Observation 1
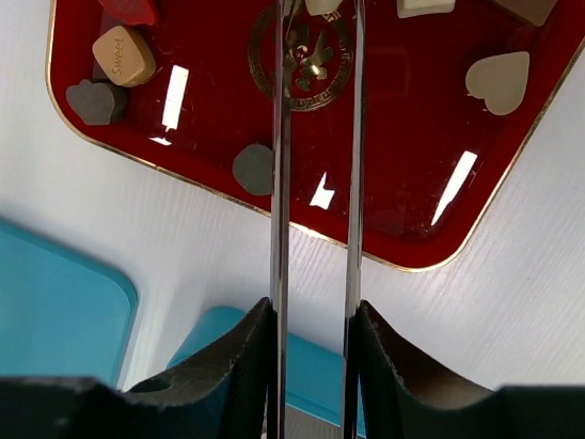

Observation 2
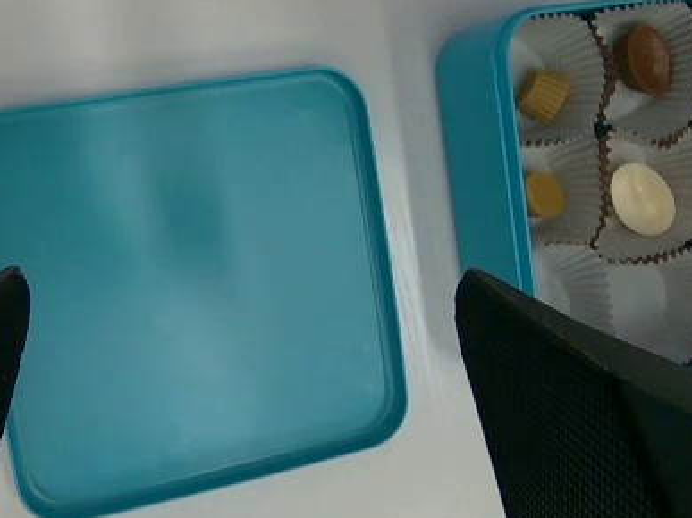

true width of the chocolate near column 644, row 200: 0.031 m
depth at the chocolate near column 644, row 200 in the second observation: 0.357 m
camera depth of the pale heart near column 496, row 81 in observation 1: 0.198 m
